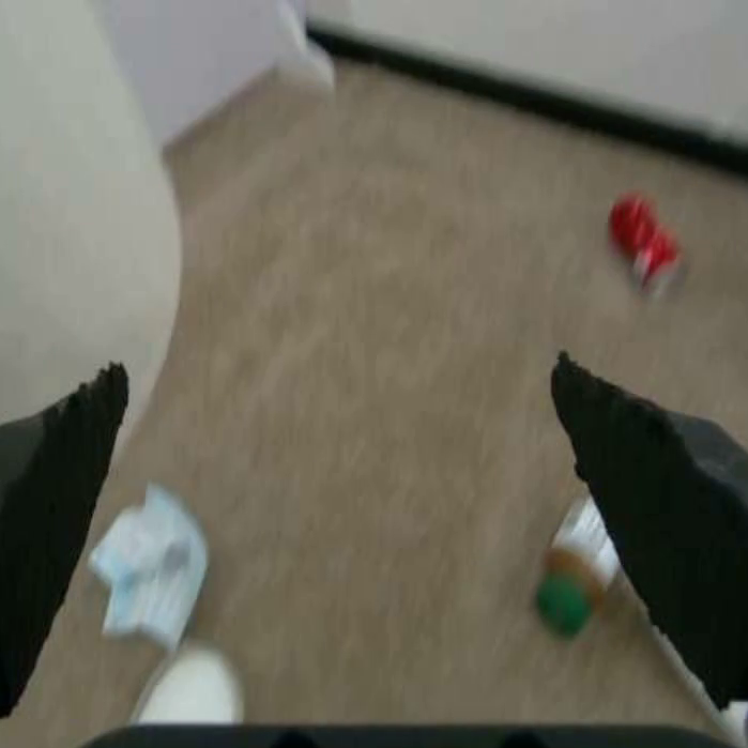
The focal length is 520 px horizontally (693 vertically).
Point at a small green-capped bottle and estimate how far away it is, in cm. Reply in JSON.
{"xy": [578, 573], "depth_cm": 44.9}
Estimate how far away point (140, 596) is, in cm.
49.6
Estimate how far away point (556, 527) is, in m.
0.530
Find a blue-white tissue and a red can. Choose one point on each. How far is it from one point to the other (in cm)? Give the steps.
Blue-white tissue: at (151, 568), depth: about 50.8 cm
Red can: at (642, 241), depth: about 72.0 cm
Offset in the image plane: about 68.3 cm
Depth offset = 72.0 - 50.8 = 21.2 cm
Straight-line distance = sqrt(offset in the image plane^2 + depth offset^2) = sqrt(68.3^2 + 21.2^2) = 71.5 cm
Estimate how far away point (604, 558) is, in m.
0.452
